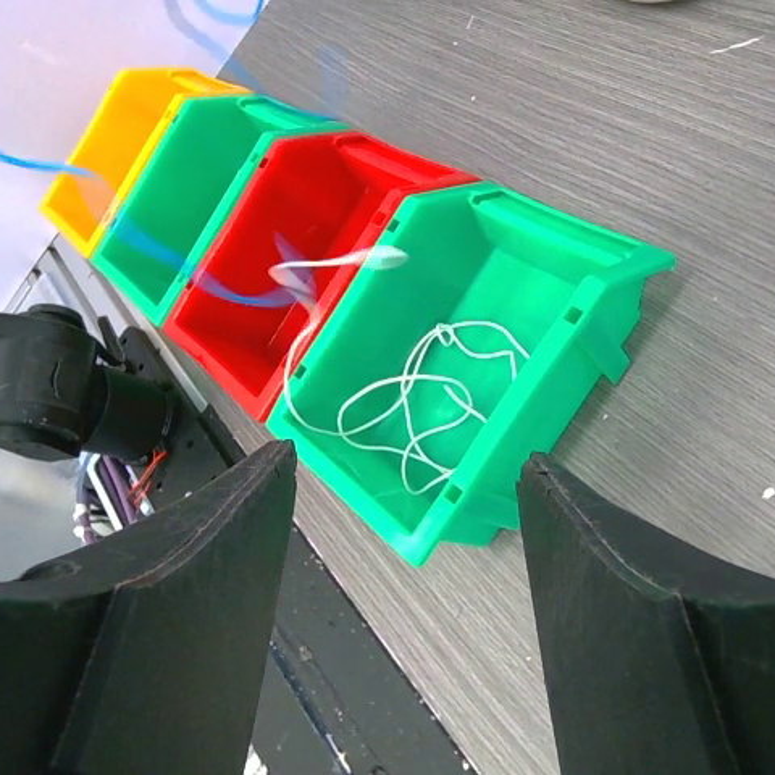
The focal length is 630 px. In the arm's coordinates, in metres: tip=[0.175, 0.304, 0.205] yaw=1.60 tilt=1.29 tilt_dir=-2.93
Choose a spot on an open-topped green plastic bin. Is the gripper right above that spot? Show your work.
Open-topped green plastic bin: pixel (501, 259)
Spot straight below the gripper: (611, 546)
Error right in the picture ~ -0.045 m
Error up in the picture ~ 0.166 m
Picture right, in the arm's axes = (cos(yaw), sin(yaw)) = (cos(1.60), sin(1.60)) = (-0.029, 1.000)
Picture up, in the arm's axes = (-sin(yaw), cos(yaw)) = (-1.000, -0.029)
Move = error right * picture right + error up * picture up = -0.045 * (-0.029, 1.000) + 0.166 * (-1.000, -0.029) = (-0.165, -0.050) m
New position = tip + move = (0.175, 0.304) + (-0.165, -0.050) = (0.010, 0.254) m
Distance to move = sqrt((-0.165)**2 + (-0.050)**2) = 0.172 m
Lined up (within 0.02 m)? 0.172 >= 0.02, so no
